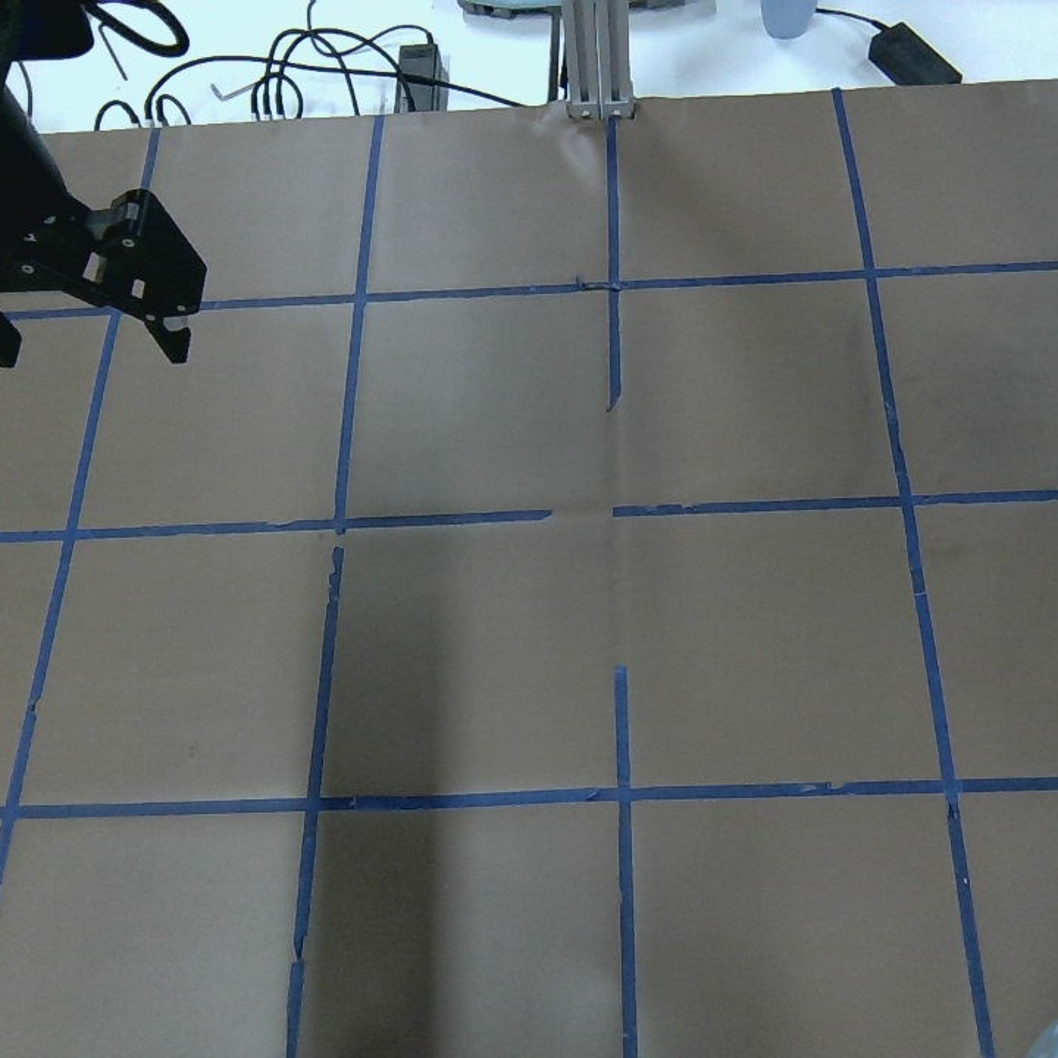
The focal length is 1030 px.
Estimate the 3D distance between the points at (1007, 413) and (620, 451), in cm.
34.2
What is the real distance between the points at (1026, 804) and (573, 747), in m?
0.342
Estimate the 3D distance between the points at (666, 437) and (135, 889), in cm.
55.8
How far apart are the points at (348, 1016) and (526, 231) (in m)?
0.710
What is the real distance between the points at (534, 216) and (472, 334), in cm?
15.3
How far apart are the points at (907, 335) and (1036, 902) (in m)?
0.490
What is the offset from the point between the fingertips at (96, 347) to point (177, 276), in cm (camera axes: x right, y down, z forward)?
7.0, -2.1, -6.6
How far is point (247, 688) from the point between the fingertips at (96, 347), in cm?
36.6
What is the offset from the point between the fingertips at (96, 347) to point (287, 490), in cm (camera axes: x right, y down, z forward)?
-0.7, 6.3, 36.2
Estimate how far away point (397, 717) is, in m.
0.824
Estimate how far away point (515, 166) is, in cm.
105.0
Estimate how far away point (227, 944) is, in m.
0.756
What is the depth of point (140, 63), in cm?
124.9
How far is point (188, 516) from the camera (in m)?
0.905
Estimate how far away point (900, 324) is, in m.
0.947
